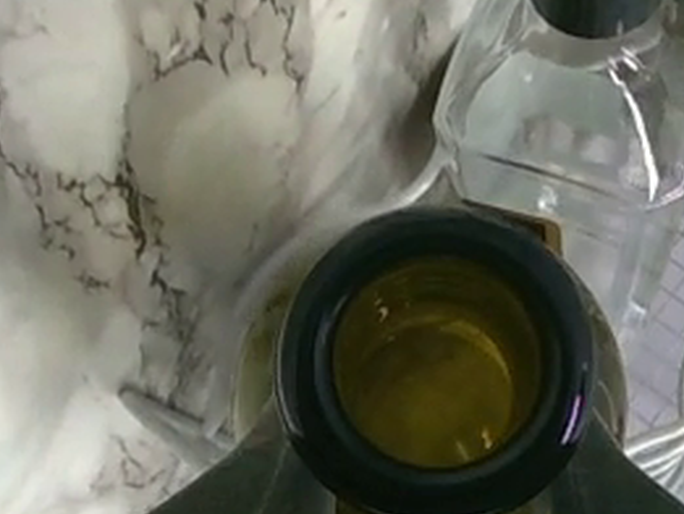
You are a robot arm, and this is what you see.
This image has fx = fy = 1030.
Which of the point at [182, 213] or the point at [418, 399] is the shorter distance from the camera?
point at [418, 399]
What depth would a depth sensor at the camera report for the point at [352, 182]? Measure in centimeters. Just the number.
29.9
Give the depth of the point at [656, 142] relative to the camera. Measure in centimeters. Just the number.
23.8
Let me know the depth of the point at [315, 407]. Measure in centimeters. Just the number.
10.9
